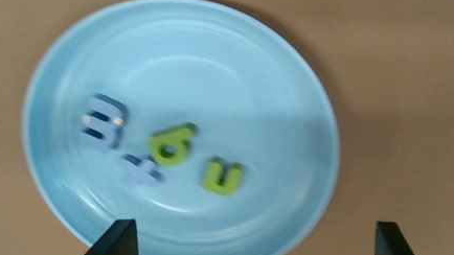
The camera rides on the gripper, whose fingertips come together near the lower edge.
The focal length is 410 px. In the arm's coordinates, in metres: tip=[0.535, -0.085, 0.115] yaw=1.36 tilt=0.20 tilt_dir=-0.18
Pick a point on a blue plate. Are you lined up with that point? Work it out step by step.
Blue plate: at (181, 60)
Where the gripper would land: (265, 132)
Offset right in the picture ~ -0.052 m
Offset up in the picture ~ 0.052 m
Picture right, in the arm's axes = (cos(yaw), sin(yaw)) = (cos(1.36), sin(1.36)) = (0.209, 0.978)
Picture up, in the arm's axes = (-sin(yaw), cos(yaw)) = (-0.978, 0.209)
Move = offset right * picture right + offset up * picture up = -0.052 * (0.209, 0.978) + 0.052 * (-0.978, 0.209) = (-0.062, -0.040) m
Target = tip + move = (0.535, -0.085) + (-0.062, -0.040) = (0.473, -0.125) m
Length of the move = sqrt((-0.062)**2 + (-0.040)**2) = 0.074 m
Lined up (within 0.02 m)? 0.074 >= 0.02, so no
